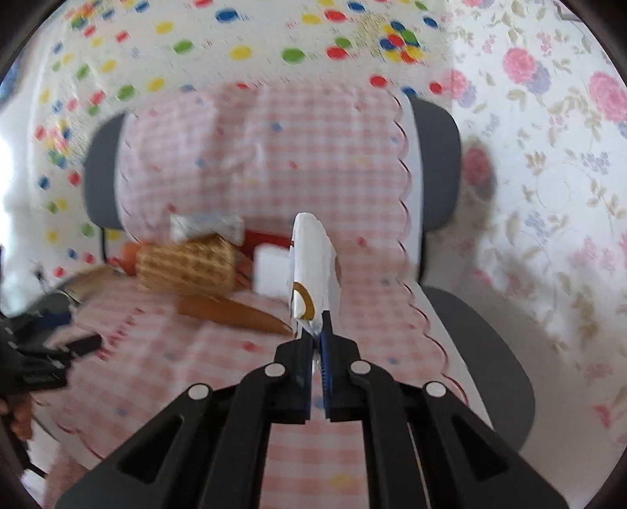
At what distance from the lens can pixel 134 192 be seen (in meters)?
0.358

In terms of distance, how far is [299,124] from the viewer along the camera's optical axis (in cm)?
34.4

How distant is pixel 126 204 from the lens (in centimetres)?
36.7

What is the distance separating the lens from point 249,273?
14.77 inches

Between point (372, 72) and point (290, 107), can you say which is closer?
point (290, 107)

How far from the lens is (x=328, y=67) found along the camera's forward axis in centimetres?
43.8

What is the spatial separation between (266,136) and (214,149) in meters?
0.086

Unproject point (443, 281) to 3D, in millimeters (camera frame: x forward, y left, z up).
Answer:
(678, -409, -54)

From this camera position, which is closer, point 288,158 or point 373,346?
point 373,346

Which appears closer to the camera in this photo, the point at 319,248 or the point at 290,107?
the point at 319,248

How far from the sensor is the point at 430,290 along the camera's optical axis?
384mm

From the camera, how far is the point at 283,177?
14.17 inches

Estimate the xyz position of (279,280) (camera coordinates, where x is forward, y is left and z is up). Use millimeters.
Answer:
(323, 45, -22)

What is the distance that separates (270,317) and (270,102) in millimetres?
338

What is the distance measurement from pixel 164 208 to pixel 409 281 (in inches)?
18.06

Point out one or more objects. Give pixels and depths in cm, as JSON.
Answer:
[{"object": "white paper bag", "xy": [311, 269], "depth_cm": 13.6}]

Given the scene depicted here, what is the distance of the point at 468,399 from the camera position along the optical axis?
0.184 metres

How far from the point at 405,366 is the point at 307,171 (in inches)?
12.11
